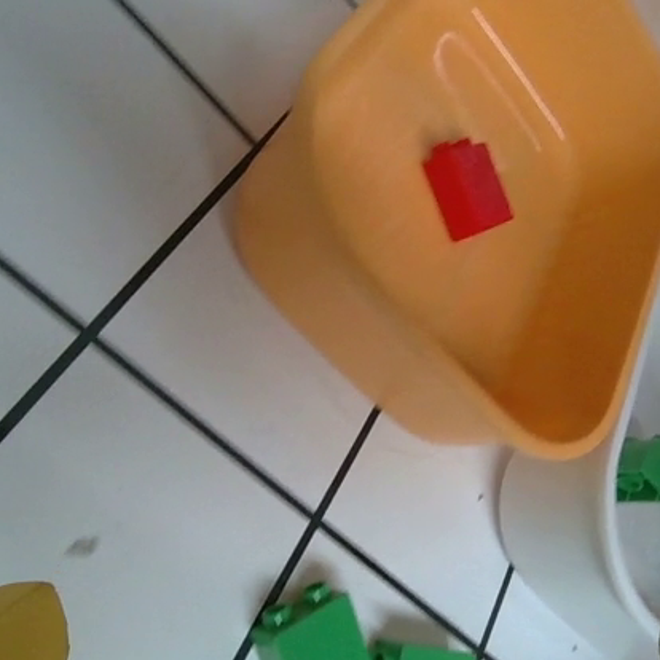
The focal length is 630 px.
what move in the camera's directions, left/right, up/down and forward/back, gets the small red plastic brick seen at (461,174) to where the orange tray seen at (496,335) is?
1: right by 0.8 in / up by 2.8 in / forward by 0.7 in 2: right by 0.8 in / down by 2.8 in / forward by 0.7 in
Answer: 2
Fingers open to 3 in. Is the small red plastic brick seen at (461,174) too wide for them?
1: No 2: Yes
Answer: 1
